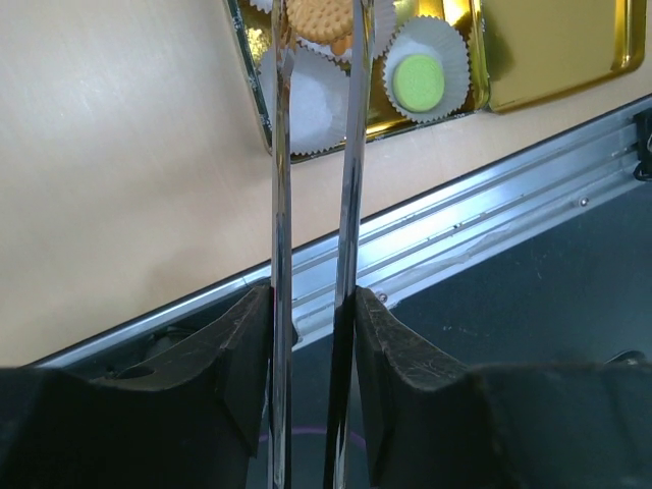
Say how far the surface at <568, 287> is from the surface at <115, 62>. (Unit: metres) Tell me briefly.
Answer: Somewhere around 0.49m.
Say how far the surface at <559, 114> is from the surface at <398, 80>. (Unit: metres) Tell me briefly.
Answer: Somewhere around 0.19m.
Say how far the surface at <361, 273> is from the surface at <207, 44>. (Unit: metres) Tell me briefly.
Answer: Somewhere around 0.22m.
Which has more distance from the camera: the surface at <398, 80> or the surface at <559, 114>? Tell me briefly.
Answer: The surface at <559, 114> sits farther back.
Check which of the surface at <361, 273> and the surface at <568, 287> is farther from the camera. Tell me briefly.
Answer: The surface at <568, 287> is deeper.
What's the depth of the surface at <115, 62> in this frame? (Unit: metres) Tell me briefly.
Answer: It's roughly 0.27m from the lens.
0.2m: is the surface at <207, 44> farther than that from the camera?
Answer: yes
